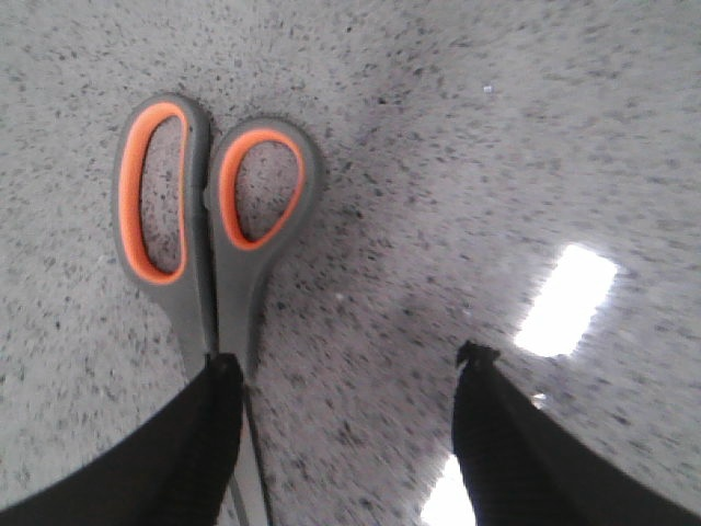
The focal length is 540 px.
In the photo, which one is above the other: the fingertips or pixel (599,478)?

The fingertips

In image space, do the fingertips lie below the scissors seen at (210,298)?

Yes

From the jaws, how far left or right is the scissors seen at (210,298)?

Left by 4.9 cm

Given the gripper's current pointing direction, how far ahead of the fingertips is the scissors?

Approx. 7.8 cm

